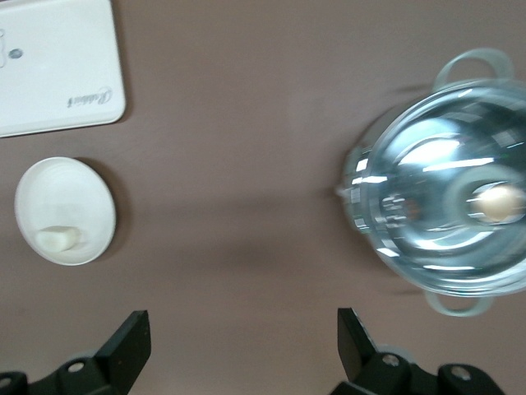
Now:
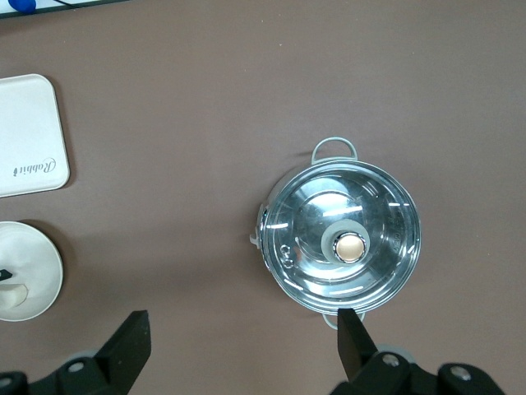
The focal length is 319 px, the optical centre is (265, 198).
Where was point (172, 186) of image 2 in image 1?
[241, 124]
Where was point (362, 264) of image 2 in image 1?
[483, 234]
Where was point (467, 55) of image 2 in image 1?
out of view
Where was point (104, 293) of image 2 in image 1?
[159, 245]
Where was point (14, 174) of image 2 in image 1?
[68, 104]
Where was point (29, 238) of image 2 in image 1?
[82, 178]
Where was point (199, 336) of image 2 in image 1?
[261, 303]
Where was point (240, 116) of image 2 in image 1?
[331, 37]
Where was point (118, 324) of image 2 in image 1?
[172, 280]
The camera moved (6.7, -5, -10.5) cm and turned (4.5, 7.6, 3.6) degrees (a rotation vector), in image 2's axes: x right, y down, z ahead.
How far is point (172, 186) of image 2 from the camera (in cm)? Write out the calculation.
Same point in image 1: (241, 124)
Lens distortion: small
With the camera's turn undone = (241, 124) rotated by (-4.5, -7.6, -3.6) degrees = (195, 152)
Disparity in y = 152 - 186 = -34 px
Pixels from centre = 152 - 198 = -46 px
Depth = (focal length * move down - pixels from centre * move ahead) / disparity = (319 * (-5) - (-46) * (-10.5)) / (-34) = (-1595 - 483) / (-34) = -2078 / (-34) = 61.1 cm
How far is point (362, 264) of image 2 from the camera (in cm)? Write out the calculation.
Same point in image 1: (483, 234)
Lens distortion: small
With the camera's turn undone = (483, 234) rotated by (-4.5, -7.6, -3.6) degrees = (430, 244)
Disparity in x = 430 - 362 = 68 px
Pixels from centre = 430 - 265 = 165 px
Depth = (focal length * move right - pixels from centre * move ahead) / disparity = (319 * 6.7 - 165 * (-10.5)) / 68 = (2137.3 - (-1732.5)) / 68 = 3869.8 / 68 = 56.9 cm
